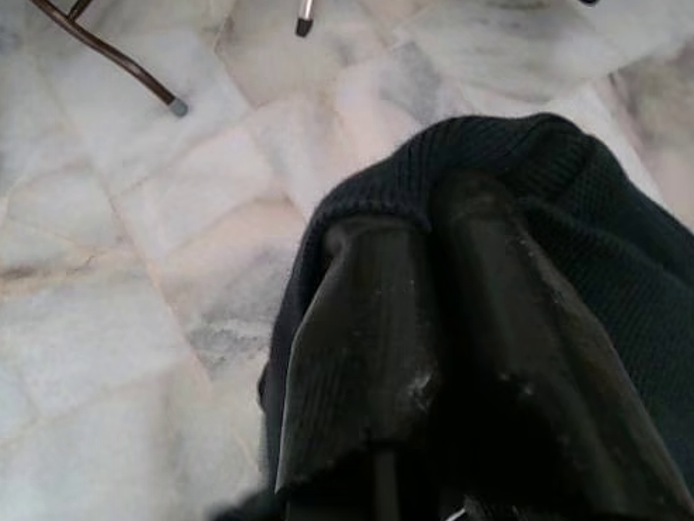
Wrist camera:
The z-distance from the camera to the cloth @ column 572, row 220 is 3.8 inches.
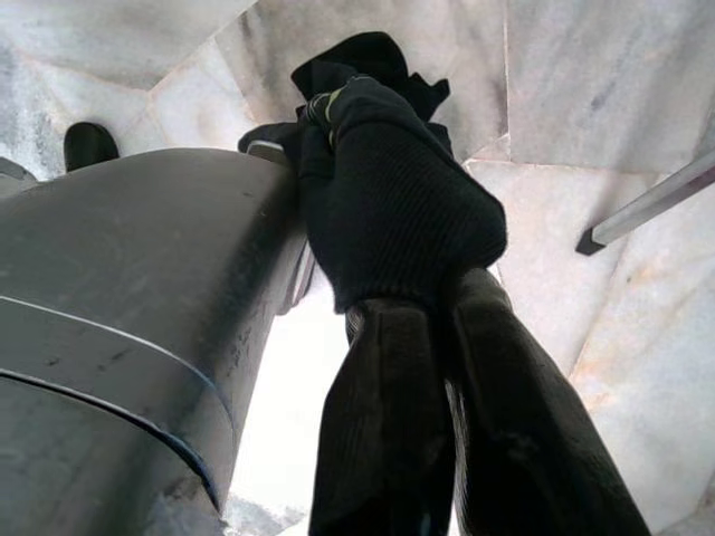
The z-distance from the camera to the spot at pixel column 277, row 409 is 26.6 inches.
